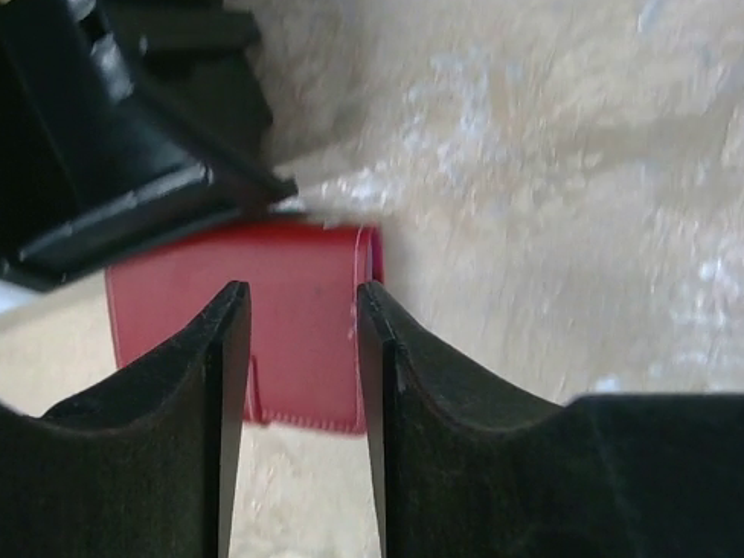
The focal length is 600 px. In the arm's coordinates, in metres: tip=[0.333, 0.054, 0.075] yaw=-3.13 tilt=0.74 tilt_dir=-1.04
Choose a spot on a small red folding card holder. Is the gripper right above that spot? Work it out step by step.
Small red folding card holder: at (305, 270)
Where the gripper would land: (365, 242)
Error right in the image ≈ -0.019 m
Error up in the image ≈ -0.011 m
Image right, in the arm's axes = (cos(yaw), sin(yaw)) = (cos(-3.13), sin(-3.13)) = (-1.000, -0.012)
Image up, in the arm's axes = (-sin(yaw), cos(yaw)) = (0.012, -1.000)
Move = error right × image right + error up × image up = -0.019 × (-1.000, -0.012) + (-0.011) × (0.012, -1.000) = (0.019, 0.011) m
New position = tip + move = (0.333, 0.054) + (0.019, 0.011) = (0.352, 0.065) m
Distance to move = √(0.019² + 0.011²) = 0.022 m
Lined up (within 0.02 m)? 0.022 ≥ 0.02, so no
